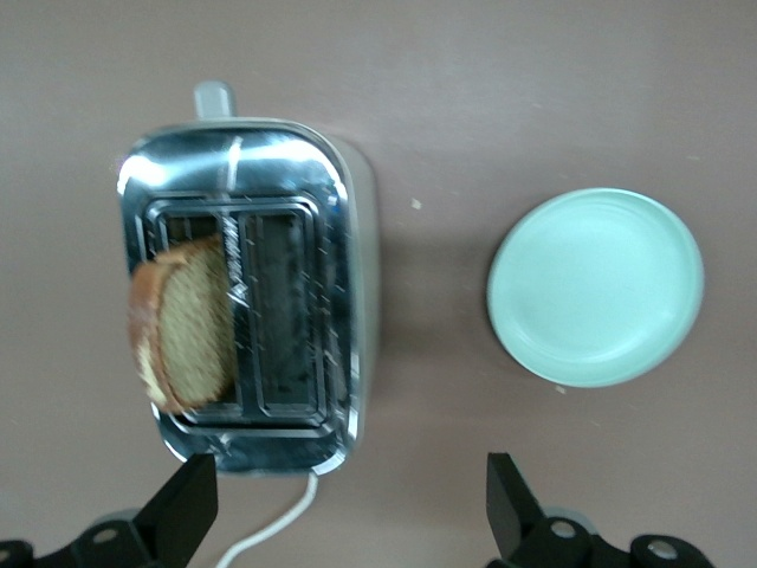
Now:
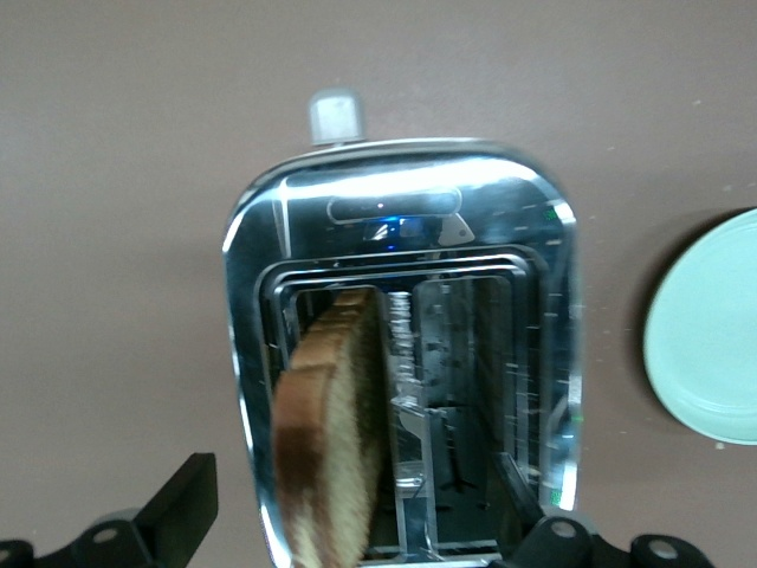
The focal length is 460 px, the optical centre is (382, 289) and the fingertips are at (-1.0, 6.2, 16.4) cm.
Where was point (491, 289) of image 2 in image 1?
[293, 222]
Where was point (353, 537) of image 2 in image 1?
[196, 383]
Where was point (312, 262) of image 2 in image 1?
[174, 196]
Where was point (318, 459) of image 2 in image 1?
[156, 312]
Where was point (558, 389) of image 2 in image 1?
[338, 294]
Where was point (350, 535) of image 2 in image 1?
[192, 380]
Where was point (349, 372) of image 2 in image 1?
[202, 273]
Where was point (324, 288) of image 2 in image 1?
[184, 214]
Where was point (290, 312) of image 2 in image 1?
[162, 229]
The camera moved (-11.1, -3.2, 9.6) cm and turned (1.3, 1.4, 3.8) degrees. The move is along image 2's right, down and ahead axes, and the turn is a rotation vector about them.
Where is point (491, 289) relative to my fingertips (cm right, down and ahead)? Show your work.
Match in image 1: (293, 222)
Lens distortion: small
Corrected for the turn = (293, 222) rotated by (-1.3, -1.4, -3.8) degrees = (278, 239)
Disparity in x = 278 − 491 = -213 px
Pixels from centre = 278 − 382 = -104 px
Depth = (focal length × move right − pixels from centre × move ahead) / disparity = (460 × (-11.1) − (-104) × 9.6) / (-213) = (-5106 − (-998.4)) / (-213) = -4107.6 / (-213) = 19.3 cm
Right of the camera = (x − centre x) × depth / focal length = (491 − 382) × 19.3 / 460 = 4.6 cm
Down from the camera = (y − centre y) × depth / focal length = (289 − 289) × 19.3 / 460 = 0.0 cm
From the fingertips = (right, down, depth) − fingertips = (4.6, 0.0, 19.3) − (-1.0, 6.2, 16.4) = (5.6, -6.2, 2.9) cm
Between the fingers? no
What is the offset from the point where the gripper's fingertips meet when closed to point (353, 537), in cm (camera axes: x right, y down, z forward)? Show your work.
Match in image 1: (196, 383)
Lens distortion: small
Corrected for the turn = (196, 383) rotated by (-1.3, -1.4, -3.8) degrees = (189, 408)
Disparity in x = 189 − 353 = -164 px
Pixels from centre = 189 − 382 = -193 px
Depth = (focal length × move right − pixels from centre × move ahead) / disparity = (460 × (-11.1) − (-193) × 9.6) / (-164) = (-5106 − (-1852.8)) / (-164) = -3253.2 / (-164) = 19.8 cm
Right of the camera ≈ -1.3 cm
Down from the camera ≈ 10.8 cm
From the fingertips = (right, down, depth) − fingertips = (-1.3, 10.8, 19.8) − (-1.0, 6.2, 16.4) = (-0.3, 4.6, 3.4) cm
Between the fingers? no
